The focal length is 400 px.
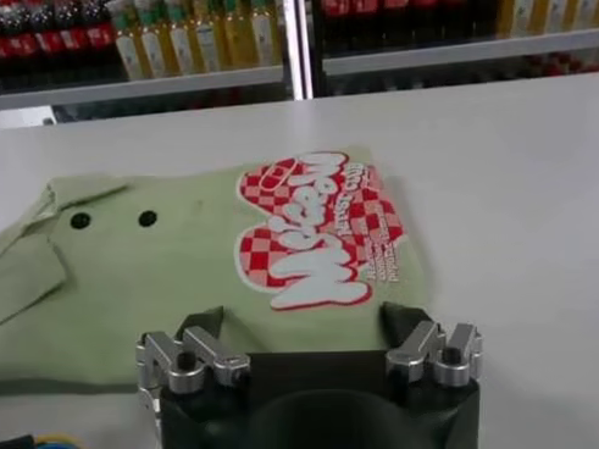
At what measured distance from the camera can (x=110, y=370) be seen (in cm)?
21.8

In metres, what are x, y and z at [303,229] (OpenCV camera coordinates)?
(0.003, 0.004, 0.277)

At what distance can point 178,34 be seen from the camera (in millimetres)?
1024

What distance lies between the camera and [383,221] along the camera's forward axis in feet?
0.909

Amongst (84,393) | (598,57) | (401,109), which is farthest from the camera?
(598,57)

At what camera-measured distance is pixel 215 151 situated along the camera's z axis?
45.4 cm

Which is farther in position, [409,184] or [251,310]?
[409,184]

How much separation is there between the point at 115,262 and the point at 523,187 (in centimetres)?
31.9

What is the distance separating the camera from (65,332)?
23.7cm

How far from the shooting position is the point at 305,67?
938 millimetres

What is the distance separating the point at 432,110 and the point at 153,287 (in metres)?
0.383

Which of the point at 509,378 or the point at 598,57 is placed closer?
the point at 509,378

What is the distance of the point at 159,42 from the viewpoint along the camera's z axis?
1.038 m

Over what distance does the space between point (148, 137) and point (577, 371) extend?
493 mm

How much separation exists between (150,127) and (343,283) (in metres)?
0.413

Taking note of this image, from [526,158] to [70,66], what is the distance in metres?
1.171

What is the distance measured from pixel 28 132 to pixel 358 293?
0.576m

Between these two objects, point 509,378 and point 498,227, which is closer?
point 509,378

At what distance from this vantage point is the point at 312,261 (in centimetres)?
25.5

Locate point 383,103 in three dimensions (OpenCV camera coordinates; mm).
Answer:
(109, -157, 518)

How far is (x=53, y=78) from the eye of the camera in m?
1.109

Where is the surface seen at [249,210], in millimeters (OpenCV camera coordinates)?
(-37, -10, 295)

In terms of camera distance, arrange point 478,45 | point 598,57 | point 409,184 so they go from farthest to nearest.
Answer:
point 598,57
point 478,45
point 409,184
